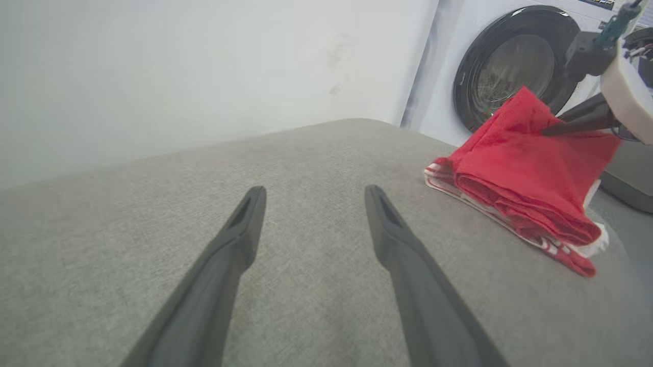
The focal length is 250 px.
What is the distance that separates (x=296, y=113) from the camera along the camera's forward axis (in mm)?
696

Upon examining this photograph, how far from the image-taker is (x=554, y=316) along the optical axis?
0.182 metres

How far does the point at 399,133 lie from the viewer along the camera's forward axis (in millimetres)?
506

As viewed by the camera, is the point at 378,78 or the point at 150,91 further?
the point at 378,78

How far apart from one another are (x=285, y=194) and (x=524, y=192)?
0.245 meters

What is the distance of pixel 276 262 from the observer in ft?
0.594

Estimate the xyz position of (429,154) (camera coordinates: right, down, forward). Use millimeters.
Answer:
(176, -33, 426)

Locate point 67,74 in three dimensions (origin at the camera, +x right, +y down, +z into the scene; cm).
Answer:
(-37.2, -14.2, 34.0)

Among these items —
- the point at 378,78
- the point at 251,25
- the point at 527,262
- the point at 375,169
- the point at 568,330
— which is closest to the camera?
the point at 568,330

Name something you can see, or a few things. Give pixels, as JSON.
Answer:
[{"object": "washing machine", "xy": [510, 66]}, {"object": "red jersey", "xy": [525, 173]}]

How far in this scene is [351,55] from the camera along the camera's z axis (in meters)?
0.762

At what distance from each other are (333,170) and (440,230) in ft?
0.469

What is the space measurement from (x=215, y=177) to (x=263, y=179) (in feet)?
0.170

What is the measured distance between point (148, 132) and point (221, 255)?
489 millimetres

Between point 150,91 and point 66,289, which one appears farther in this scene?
point 150,91

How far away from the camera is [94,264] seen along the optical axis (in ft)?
0.517

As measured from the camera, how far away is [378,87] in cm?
93.3

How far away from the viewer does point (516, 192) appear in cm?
25.2
